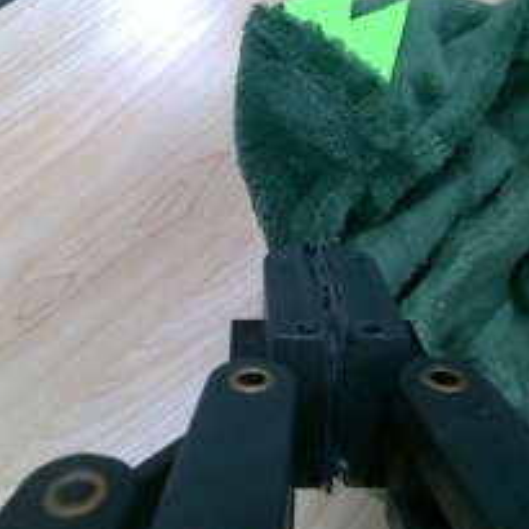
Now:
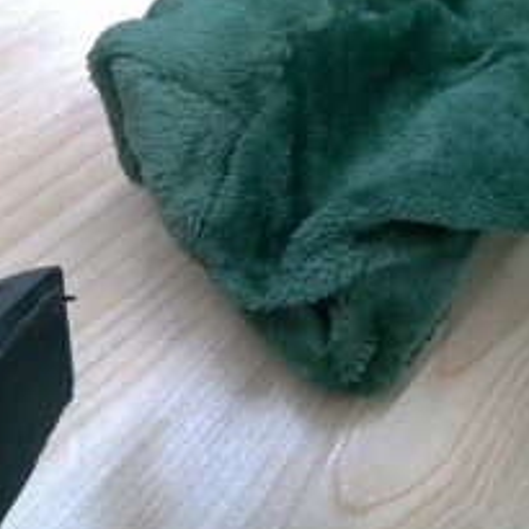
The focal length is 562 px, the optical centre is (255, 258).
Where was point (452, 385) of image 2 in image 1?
out of view
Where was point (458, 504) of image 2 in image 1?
out of view
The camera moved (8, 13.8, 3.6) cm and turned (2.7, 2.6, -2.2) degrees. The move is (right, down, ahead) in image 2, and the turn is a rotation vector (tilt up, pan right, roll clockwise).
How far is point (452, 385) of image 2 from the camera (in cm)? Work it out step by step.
In image 1: out of view, so can't triangulate
Depth ≈ 14.4 cm
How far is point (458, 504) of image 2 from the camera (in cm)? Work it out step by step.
In image 1: out of view, so can't triangulate
Depth ≈ 12.9 cm
